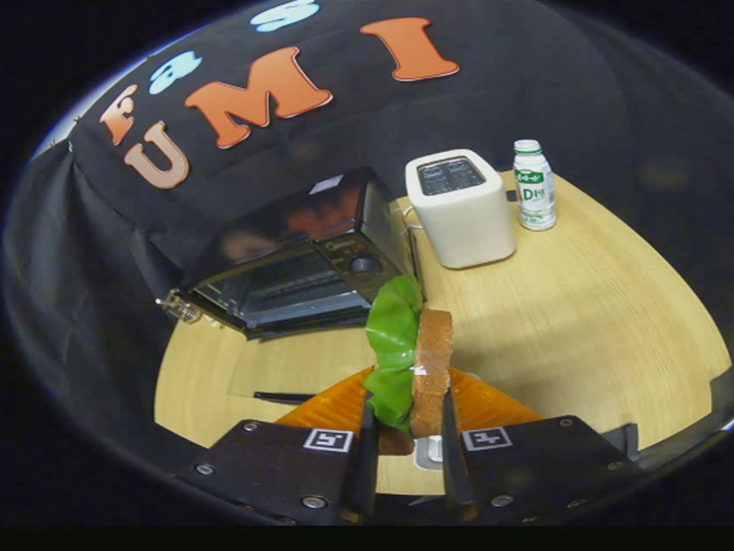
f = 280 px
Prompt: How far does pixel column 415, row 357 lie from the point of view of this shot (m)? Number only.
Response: 0.117

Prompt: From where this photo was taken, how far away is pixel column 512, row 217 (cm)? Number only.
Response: 42.9

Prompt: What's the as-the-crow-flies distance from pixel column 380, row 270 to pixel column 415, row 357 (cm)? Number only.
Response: 18.3

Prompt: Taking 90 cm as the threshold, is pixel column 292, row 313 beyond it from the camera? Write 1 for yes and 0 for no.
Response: 0

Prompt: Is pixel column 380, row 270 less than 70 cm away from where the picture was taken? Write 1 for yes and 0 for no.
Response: 1

